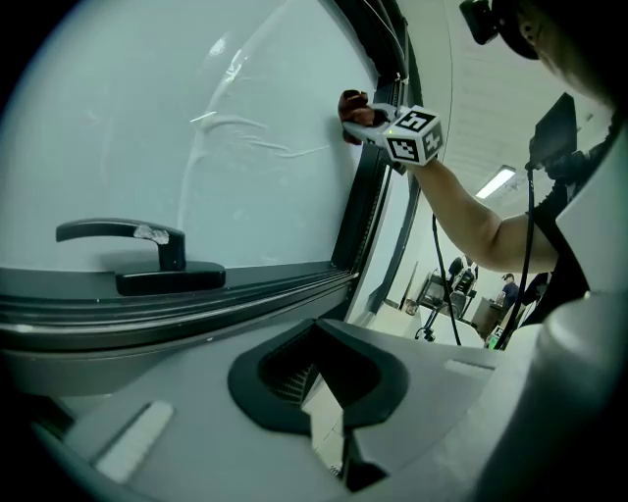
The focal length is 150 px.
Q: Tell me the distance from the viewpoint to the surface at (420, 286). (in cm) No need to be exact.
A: 257
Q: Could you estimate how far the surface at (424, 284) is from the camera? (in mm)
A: 2551
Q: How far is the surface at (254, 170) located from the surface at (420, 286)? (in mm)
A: 3362
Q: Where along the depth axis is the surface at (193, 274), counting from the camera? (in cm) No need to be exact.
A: 13
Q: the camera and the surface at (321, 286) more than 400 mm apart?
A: no
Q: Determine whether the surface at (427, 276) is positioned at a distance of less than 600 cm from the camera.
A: yes
